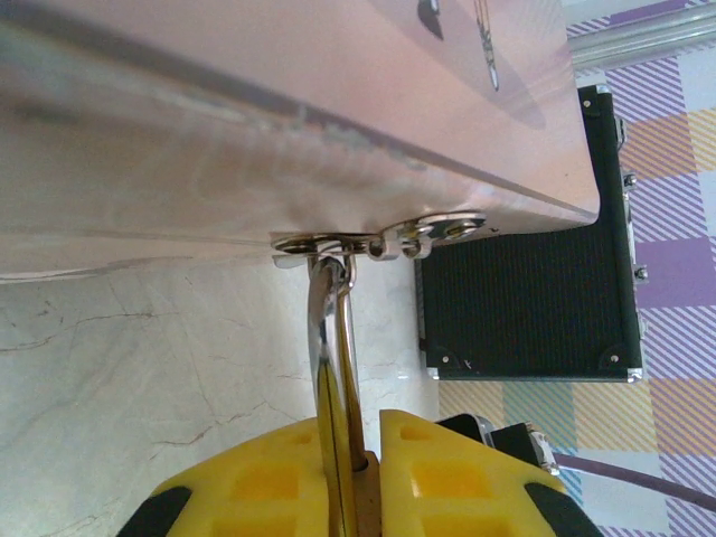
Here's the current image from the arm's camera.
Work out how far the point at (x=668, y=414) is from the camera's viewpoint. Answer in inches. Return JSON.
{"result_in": 20.9}
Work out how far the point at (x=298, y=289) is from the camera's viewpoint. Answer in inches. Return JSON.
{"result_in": 9.9}
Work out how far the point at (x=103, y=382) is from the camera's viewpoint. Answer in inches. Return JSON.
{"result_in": 5.3}
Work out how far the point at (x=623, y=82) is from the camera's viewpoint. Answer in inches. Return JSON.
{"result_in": 24.9}
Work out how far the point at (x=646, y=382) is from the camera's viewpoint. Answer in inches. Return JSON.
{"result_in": 21.5}
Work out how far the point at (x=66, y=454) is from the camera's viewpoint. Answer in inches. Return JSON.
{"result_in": 4.8}
